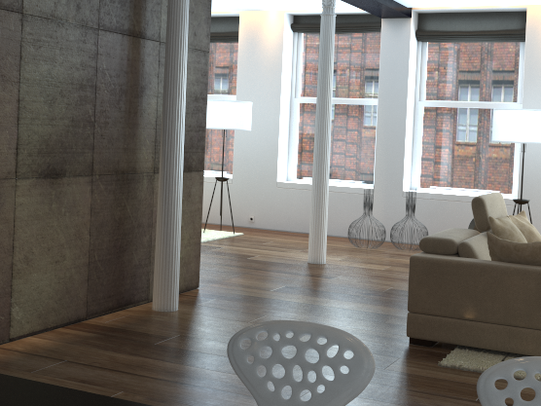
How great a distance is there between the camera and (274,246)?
10260mm

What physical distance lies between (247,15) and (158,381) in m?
8.08

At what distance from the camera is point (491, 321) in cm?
550

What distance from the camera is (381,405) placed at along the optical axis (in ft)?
14.6

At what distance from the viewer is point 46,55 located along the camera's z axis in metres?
5.40

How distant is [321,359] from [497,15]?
9.26m

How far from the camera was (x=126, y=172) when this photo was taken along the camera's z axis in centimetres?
630

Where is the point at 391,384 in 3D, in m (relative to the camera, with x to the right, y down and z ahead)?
(0.67, 0.99, 4.83)

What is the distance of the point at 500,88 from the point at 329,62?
301cm

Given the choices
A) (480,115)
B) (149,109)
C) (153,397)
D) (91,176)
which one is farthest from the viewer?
(480,115)

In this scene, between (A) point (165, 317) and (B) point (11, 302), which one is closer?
(B) point (11, 302)

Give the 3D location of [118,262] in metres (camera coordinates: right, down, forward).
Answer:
(-1.10, 0.43, 6.30)

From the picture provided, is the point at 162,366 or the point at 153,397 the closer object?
the point at 153,397

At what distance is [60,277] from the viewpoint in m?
5.72

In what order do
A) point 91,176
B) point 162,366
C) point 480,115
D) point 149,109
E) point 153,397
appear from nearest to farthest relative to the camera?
point 153,397 → point 162,366 → point 91,176 → point 149,109 → point 480,115

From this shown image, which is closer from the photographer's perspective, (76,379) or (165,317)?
(76,379)

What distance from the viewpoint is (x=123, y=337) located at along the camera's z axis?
5.59m

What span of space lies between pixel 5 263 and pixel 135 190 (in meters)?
1.40

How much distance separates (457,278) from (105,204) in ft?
8.09

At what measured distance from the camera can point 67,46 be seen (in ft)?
18.3

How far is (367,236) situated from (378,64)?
2305mm

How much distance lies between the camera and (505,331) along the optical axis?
215 inches

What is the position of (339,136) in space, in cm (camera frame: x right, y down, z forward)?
(94, -91, 1179)
